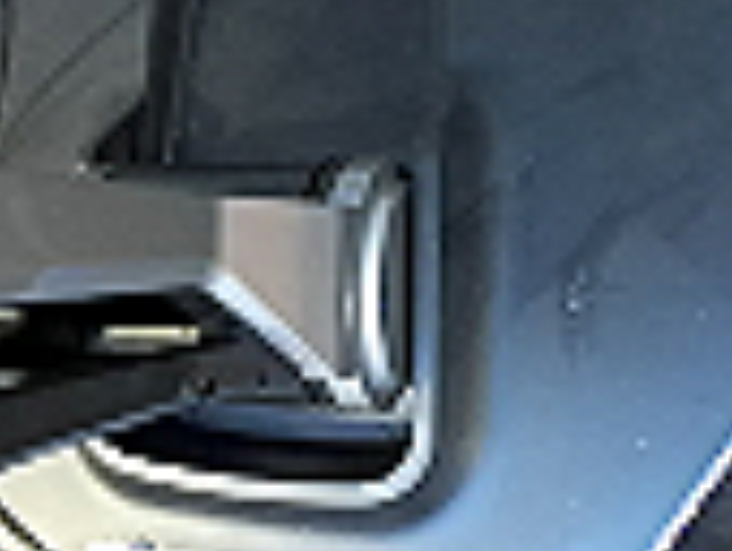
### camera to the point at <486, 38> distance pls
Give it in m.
Roughly 0.407 meters from the viewpoint.

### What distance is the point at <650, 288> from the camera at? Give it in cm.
I'd say 37.1 centimeters.

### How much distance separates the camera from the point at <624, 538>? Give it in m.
Roughly 0.365 meters from the viewpoint.

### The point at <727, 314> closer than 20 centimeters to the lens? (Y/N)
N

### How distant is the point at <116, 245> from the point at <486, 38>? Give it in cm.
About 27.1 centimeters, straight-line.

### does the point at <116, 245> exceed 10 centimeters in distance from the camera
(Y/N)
Y

